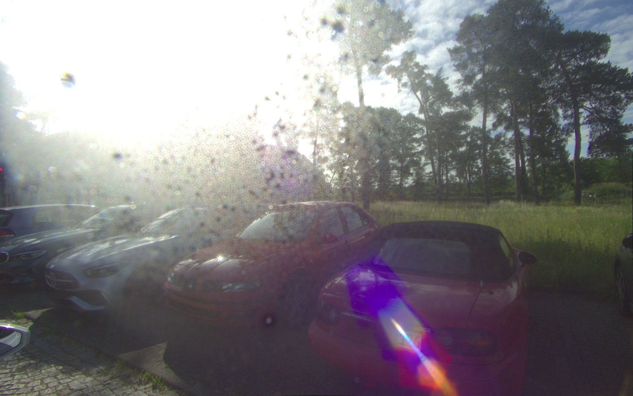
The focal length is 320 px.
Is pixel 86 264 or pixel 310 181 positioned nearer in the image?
pixel 86 264

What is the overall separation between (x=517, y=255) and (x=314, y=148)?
2027 inches

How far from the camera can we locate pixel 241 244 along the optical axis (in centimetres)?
434

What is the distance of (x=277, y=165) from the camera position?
1584cm

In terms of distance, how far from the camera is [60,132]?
2253 centimetres

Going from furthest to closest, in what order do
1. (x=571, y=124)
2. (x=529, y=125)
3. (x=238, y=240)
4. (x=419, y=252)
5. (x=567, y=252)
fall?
(x=529, y=125)
(x=571, y=124)
(x=567, y=252)
(x=238, y=240)
(x=419, y=252)

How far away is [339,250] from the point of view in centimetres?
471

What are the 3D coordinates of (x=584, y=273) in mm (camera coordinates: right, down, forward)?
(4132, 1026, 5010)

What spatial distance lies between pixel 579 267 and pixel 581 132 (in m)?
40.4

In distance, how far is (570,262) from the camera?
6176 millimetres

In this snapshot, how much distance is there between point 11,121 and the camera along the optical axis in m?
34.1

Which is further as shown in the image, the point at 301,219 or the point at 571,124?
the point at 571,124

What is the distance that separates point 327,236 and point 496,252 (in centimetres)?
212

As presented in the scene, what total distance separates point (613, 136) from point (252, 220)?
4434 cm

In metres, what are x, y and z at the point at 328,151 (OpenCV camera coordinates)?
(2.04, -9.27, 59.23)

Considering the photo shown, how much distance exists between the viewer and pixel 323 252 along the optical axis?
14.3 ft

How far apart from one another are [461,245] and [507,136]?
170ft

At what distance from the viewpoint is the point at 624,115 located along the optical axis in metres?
35.4

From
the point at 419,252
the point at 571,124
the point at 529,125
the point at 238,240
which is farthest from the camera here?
the point at 529,125

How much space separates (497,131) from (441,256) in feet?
165

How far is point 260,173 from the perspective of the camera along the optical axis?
47.1ft

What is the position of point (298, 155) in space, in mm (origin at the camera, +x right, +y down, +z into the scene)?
(-835, -2163, 15013)

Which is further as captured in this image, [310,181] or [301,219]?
[310,181]
